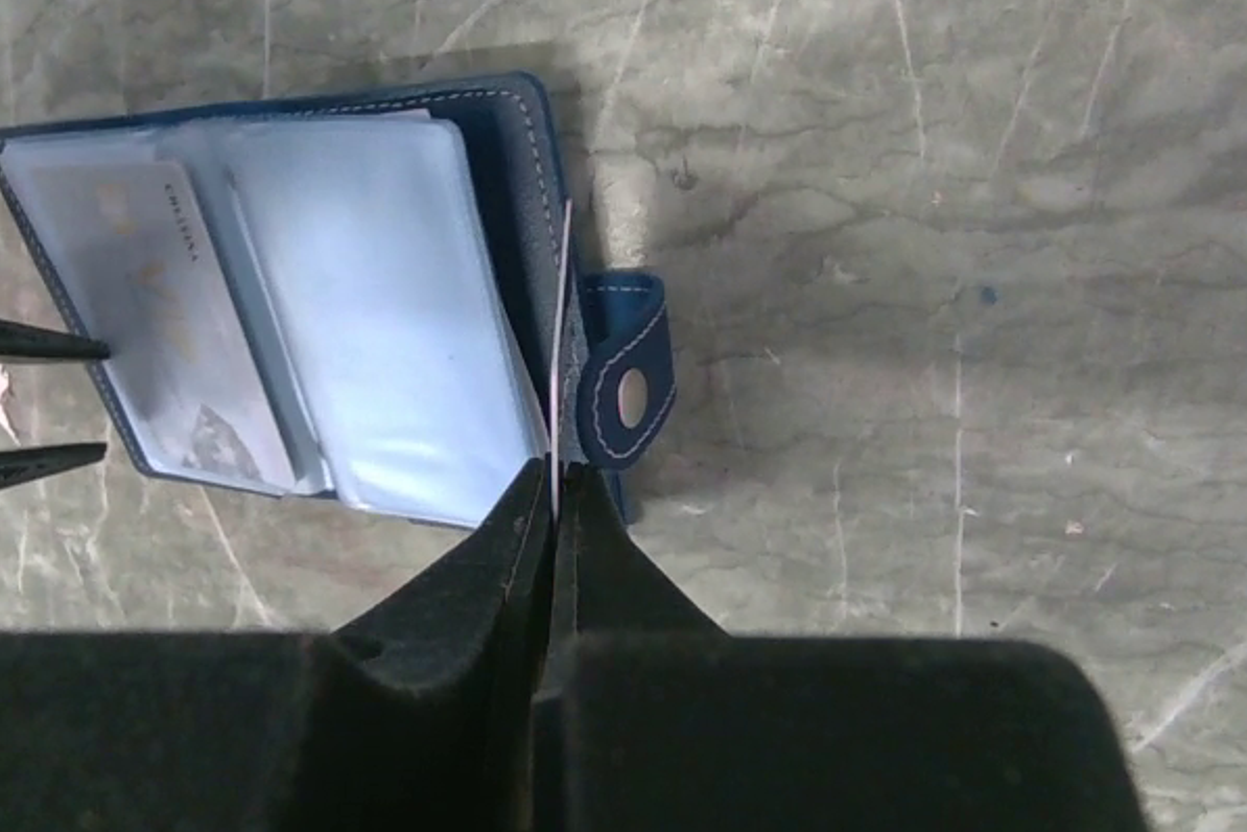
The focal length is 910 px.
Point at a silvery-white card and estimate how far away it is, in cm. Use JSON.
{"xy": [115, 220], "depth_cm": 20.9}
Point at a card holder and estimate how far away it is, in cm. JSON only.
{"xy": [491, 111], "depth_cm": 16.4}
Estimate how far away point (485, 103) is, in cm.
16.4
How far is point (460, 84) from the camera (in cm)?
16.8
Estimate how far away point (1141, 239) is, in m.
0.14
